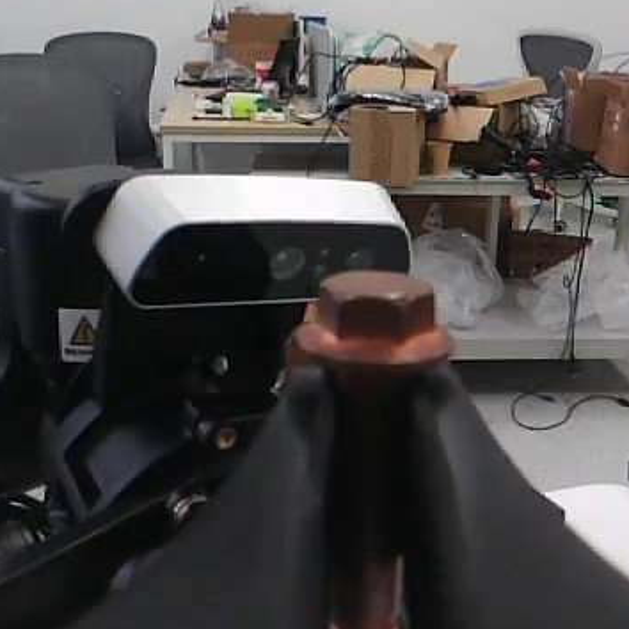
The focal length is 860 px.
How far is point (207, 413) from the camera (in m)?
0.20
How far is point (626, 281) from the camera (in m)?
2.46
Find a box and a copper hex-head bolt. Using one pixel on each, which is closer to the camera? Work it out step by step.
Box: at (388, 134), depth ≈ 210.0 cm
Copper hex-head bolt: at (375, 334), depth ≈ 10.0 cm
Compare the depths: 10.0 < 210.0
Answer: copper hex-head bolt
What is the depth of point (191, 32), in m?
3.50
